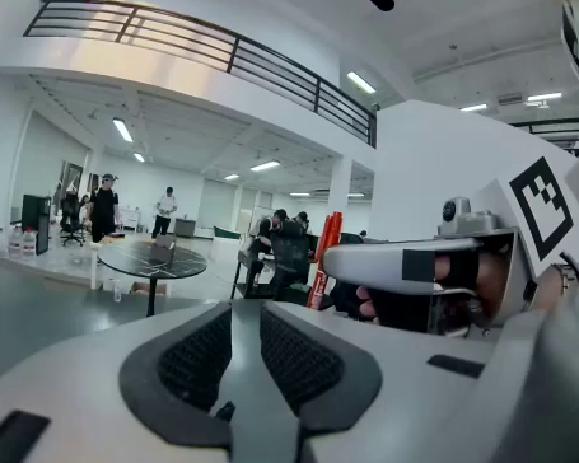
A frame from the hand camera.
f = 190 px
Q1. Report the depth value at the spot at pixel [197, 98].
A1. 188 centimetres

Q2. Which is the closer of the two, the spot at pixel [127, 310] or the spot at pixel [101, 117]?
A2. the spot at pixel [127, 310]

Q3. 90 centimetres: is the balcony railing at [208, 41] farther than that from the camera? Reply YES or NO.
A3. YES

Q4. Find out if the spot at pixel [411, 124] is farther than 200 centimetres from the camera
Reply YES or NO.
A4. YES

